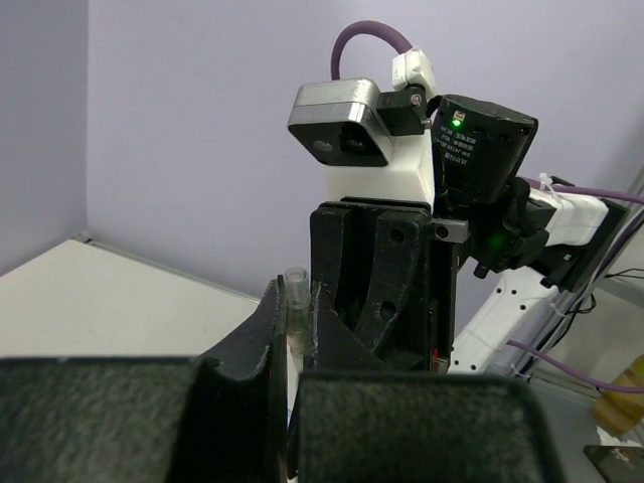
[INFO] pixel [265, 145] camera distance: 29.4 inches
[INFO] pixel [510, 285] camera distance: 20.1 inches
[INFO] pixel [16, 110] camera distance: 24.7 inches
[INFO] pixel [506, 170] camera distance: 9.3 inches
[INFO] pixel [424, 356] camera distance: 7.8 inches
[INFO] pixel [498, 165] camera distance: 9.1 inches
